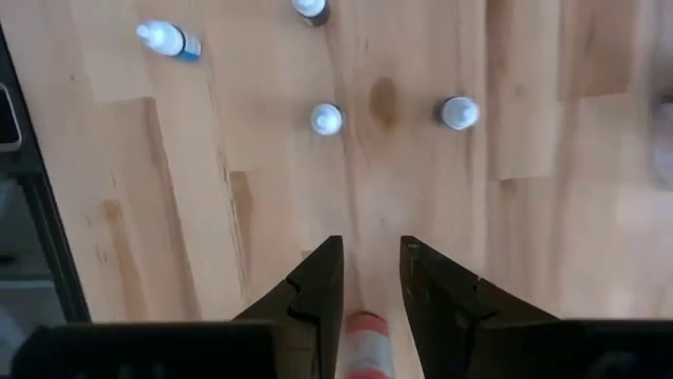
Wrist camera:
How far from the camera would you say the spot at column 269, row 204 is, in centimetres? 24.4
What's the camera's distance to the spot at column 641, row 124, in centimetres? 21.6
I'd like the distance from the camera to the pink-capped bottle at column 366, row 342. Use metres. 0.227
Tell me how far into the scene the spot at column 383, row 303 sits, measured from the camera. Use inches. 10.1
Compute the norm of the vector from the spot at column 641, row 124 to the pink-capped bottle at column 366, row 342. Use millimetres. 227
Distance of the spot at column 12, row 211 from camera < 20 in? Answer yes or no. yes
